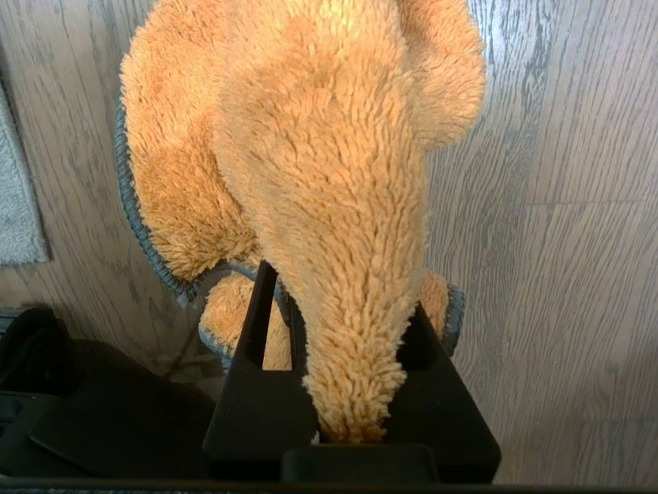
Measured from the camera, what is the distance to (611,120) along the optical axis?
458 mm

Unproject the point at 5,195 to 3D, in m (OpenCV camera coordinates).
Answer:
(-0.345, -0.055, 0.426)

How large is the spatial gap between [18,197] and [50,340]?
171 millimetres

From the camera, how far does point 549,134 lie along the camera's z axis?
45.8 centimetres

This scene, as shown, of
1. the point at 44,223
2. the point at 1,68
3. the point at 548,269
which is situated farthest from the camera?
the point at 548,269

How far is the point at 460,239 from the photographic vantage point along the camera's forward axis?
1.635ft

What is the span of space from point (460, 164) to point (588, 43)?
154 mm

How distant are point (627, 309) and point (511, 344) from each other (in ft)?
0.466

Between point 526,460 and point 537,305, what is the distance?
0.273m

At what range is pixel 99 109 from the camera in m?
0.412

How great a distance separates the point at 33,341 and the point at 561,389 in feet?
2.167

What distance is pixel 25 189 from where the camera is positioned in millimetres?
431

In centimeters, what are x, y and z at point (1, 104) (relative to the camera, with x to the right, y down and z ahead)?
(-32.3, -14.0, 39.2)

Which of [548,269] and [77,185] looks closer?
[77,185]

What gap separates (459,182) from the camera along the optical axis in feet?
1.543

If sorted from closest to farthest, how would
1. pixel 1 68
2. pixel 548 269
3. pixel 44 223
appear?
pixel 1 68, pixel 44 223, pixel 548 269

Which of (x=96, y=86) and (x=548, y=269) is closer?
(x=96, y=86)

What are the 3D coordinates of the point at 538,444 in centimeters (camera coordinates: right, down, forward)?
(29.8, 28.3, 64.9)

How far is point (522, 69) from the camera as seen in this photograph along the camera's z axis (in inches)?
16.91

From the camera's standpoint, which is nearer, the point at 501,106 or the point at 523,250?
the point at 501,106

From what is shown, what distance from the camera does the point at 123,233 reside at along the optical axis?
46.7 cm

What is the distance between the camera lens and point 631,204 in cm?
50.0
